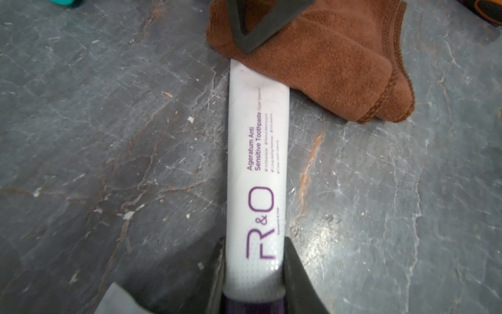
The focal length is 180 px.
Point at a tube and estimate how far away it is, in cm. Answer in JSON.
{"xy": [258, 97], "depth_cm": 11.7}
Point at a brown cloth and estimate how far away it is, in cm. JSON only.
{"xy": [333, 55], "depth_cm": 11.4}
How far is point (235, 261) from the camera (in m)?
0.078
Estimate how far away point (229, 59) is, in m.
0.140
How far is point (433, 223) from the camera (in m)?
0.122
